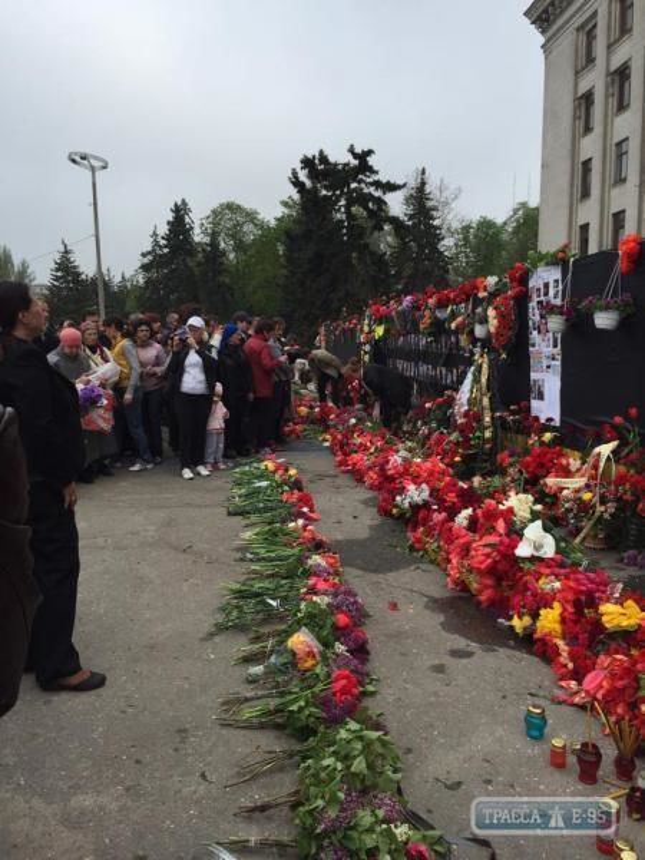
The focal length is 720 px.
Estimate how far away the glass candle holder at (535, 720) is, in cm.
330.3
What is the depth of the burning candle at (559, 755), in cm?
309.0
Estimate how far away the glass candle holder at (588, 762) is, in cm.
298.0
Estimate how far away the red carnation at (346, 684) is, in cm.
340.8
